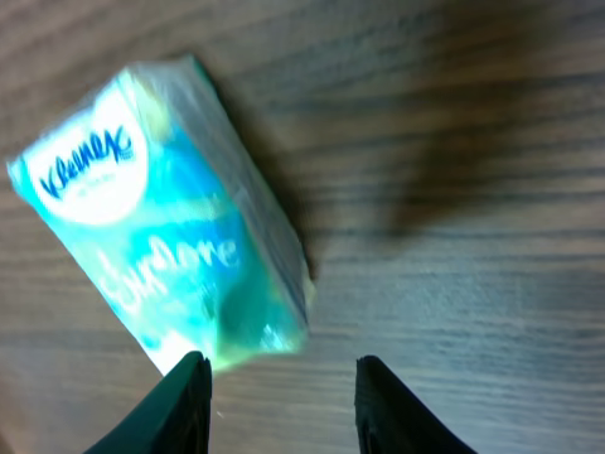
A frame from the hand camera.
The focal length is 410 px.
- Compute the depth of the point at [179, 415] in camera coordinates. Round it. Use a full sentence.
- The camera is separated from the point at [179, 415] by 3 inches.
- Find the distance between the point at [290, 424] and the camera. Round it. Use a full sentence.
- The point at [290, 424] appears at a camera distance of 6 inches.
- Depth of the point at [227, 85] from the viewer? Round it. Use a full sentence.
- The camera depth at the point at [227, 85] is 4 inches.
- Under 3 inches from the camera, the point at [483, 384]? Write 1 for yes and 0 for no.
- 0
